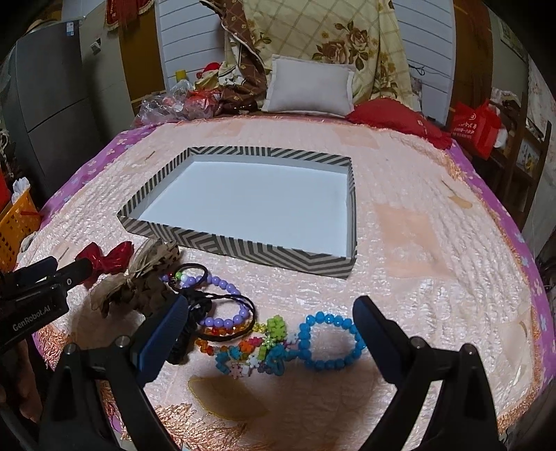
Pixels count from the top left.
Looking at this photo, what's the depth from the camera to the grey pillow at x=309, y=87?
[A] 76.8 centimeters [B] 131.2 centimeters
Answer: A
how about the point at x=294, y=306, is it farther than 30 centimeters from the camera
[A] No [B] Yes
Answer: A
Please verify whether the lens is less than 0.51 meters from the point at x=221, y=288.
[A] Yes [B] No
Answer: A
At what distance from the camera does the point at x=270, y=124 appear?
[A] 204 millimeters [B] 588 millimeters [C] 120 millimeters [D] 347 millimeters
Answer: B
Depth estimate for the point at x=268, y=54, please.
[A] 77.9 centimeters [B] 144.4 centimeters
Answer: A
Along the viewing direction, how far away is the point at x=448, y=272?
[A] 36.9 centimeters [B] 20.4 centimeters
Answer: B
